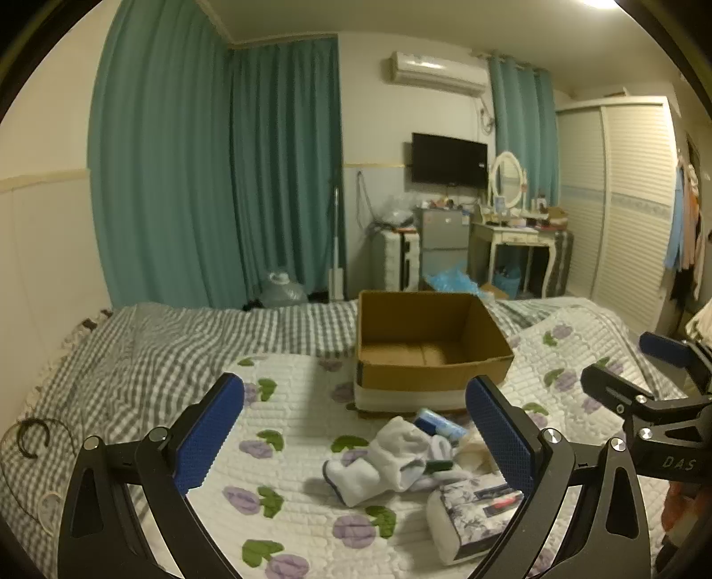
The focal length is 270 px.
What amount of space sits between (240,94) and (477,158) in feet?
6.727

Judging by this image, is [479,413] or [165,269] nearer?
[479,413]

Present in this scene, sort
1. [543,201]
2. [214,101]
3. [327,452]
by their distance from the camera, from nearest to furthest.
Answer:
[327,452] < [214,101] < [543,201]

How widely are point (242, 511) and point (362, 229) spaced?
2.123 meters

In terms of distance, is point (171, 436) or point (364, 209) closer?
point (171, 436)

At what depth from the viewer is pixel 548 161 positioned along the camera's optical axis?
193.3 cm

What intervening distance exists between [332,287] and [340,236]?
1.381 feet

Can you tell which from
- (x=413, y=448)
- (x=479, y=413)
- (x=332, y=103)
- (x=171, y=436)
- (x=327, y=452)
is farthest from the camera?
(x=332, y=103)

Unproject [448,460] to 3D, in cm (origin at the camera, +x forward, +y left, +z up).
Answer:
(24.7, -10.2, -17.2)

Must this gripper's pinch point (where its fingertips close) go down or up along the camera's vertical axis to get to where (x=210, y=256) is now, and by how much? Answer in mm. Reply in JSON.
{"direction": "up", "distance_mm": 312}

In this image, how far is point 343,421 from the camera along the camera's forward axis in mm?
371

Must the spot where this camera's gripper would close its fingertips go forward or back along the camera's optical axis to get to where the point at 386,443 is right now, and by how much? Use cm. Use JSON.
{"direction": "forward", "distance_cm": 12.5}

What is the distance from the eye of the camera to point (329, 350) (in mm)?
509

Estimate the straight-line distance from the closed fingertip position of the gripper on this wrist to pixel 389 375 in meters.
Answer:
0.203

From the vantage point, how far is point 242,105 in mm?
1675

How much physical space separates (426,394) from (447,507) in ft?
0.544

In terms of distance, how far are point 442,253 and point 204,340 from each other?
174.3 cm

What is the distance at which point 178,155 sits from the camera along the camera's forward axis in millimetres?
1063

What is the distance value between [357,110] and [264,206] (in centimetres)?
108.4

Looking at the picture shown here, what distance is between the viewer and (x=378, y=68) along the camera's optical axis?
167.2 centimetres

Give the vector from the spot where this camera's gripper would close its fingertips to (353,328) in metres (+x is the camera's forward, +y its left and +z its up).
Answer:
(0.443, -0.002, -0.025)

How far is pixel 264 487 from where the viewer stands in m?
0.257

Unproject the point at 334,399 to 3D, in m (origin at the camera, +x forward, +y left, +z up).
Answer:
(0.406, 0.028, -0.153)

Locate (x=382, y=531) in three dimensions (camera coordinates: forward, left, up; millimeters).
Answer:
(213, -31, -243)

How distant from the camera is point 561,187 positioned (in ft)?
6.597

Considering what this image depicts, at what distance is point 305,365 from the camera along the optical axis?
0.464m
